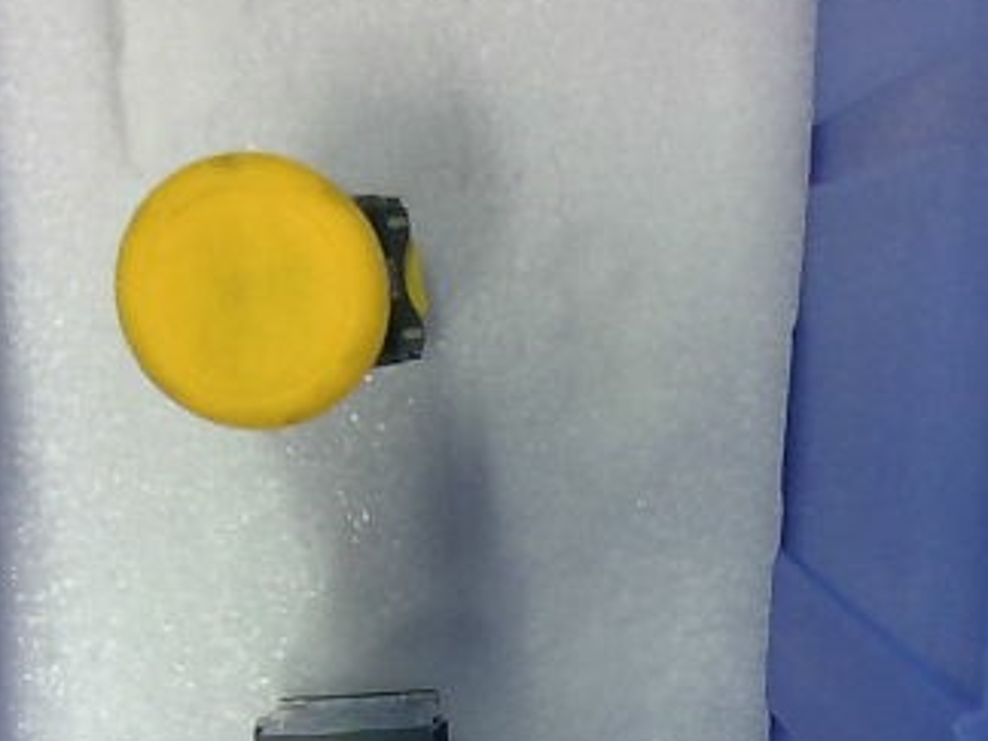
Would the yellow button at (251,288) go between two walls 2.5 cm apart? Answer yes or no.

no

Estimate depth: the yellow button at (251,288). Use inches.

7.8 in

